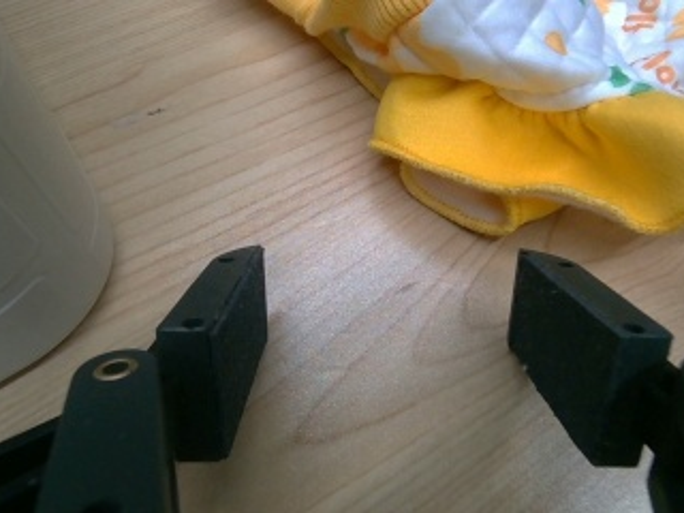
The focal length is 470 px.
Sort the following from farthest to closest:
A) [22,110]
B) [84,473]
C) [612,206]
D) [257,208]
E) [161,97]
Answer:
[161,97]
[257,208]
[612,206]
[22,110]
[84,473]

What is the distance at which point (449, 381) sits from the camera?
0.10m

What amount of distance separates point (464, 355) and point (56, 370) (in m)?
0.09

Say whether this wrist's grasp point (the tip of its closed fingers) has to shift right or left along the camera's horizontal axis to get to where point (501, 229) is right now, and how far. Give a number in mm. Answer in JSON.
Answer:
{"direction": "right", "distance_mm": 29}

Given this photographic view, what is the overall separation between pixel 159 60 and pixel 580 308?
0.15 meters

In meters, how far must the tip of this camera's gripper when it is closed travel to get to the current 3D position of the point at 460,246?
0.02

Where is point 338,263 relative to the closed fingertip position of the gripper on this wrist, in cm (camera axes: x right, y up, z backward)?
(-1.1, 0.6, -0.4)

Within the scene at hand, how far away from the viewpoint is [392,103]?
12.2 cm

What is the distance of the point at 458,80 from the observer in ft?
0.38

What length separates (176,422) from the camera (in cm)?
6.8

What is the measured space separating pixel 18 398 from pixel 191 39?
125 millimetres

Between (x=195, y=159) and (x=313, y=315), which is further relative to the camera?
(x=195, y=159)

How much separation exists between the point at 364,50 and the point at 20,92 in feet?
0.28

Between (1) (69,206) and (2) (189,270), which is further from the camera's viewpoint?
(2) (189,270)

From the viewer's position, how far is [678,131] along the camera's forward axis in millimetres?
95

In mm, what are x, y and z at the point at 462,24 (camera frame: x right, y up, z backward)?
(27, 52, -104)

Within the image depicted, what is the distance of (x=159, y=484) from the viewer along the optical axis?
45mm

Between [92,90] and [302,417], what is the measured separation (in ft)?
0.41

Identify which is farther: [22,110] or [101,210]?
[101,210]

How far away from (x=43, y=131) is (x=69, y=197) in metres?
0.01

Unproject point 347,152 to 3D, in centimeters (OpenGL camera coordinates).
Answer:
(0.2, 3.0, -13.6)

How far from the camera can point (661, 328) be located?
6.4 cm

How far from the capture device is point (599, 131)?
108 mm

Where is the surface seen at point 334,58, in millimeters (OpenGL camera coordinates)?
(-3, 67, -158)

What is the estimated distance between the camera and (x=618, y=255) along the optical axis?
0.12m

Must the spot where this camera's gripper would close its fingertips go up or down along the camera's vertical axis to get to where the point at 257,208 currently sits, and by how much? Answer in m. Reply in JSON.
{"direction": "up", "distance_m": 0.021}

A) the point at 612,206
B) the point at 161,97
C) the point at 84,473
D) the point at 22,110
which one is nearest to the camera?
the point at 84,473
